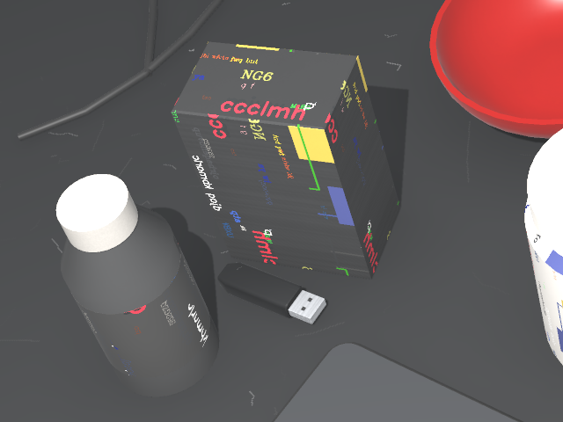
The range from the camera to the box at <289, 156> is 650 millimetres.
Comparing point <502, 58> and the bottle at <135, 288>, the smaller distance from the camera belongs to the bottle at <135, 288>.
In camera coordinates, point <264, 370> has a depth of 682 millimetres.
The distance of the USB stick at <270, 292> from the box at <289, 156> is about 75 millimetres.
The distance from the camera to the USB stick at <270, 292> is 696 millimetres.
